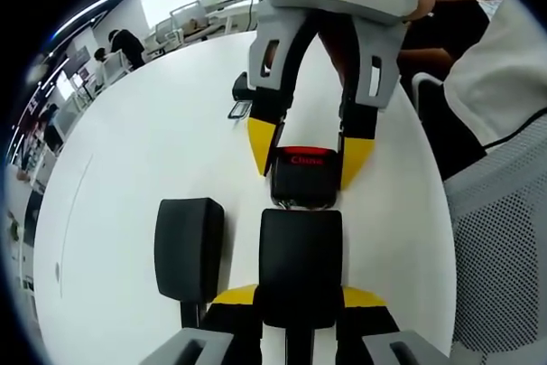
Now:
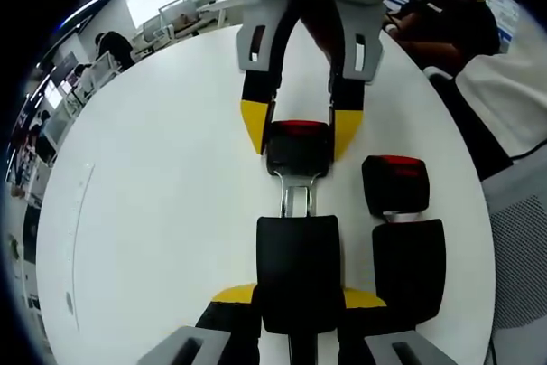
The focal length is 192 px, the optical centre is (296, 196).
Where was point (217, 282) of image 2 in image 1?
[148, 249]
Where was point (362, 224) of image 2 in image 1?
hidden
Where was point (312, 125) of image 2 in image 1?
moved
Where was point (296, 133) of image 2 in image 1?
moved
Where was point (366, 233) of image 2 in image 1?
hidden
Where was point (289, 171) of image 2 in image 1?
moved
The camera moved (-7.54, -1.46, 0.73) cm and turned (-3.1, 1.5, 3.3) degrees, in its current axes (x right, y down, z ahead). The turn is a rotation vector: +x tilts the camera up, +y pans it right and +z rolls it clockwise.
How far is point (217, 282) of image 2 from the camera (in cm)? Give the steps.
In image 1: (148, 249)
Lens distortion: too large to triangulate
Estimated depth ~ 12.1 cm
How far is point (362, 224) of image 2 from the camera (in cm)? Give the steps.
In image 1: hidden, so can't triangulate
Estimated depth ~ 13.6 cm
